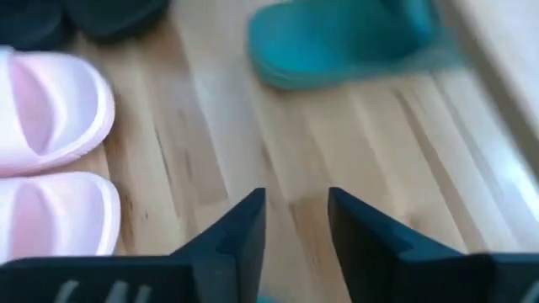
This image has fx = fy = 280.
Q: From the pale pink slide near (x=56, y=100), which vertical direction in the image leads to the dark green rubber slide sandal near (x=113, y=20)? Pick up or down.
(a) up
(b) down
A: (a)
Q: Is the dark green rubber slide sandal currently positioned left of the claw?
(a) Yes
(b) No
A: (a)
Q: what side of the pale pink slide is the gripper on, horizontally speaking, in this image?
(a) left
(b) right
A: (b)
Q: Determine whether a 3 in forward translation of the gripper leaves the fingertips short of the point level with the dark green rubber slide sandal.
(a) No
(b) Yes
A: (b)
